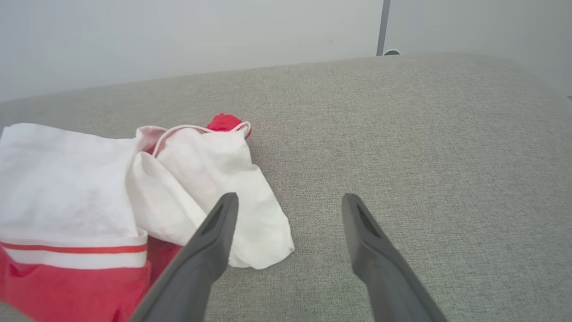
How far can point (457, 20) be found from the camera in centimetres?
57.7

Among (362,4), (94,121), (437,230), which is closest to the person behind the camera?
(437,230)

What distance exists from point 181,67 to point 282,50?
223mm

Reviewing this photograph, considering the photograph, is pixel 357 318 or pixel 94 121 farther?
pixel 94 121

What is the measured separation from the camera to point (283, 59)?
57.2cm

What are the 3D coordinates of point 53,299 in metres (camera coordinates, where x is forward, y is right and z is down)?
(0.142, -0.127, 0.076)

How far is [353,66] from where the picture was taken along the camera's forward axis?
0.361 m

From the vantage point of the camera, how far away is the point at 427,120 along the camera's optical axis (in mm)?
263

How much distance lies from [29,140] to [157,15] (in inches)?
16.92

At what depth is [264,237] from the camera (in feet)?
0.546

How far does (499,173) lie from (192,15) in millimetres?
539

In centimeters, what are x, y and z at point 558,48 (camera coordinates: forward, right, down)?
(59.9, 65.0, -26.8)

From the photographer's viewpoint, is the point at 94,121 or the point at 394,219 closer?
the point at 394,219

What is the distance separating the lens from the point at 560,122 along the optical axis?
0.257 metres

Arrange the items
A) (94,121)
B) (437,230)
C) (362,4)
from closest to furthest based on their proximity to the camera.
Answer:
1. (437,230)
2. (94,121)
3. (362,4)

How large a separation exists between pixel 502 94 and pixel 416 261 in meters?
0.245

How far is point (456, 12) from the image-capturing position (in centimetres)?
56.6

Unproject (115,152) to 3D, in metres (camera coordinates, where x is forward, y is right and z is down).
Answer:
(0.164, -0.105, -0.005)

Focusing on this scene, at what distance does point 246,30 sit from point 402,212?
47.5cm

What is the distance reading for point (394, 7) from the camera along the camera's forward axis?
0.556 m

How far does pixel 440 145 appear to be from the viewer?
238 millimetres

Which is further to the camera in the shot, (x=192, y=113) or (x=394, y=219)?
(x=192, y=113)

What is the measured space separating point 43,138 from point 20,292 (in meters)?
0.093
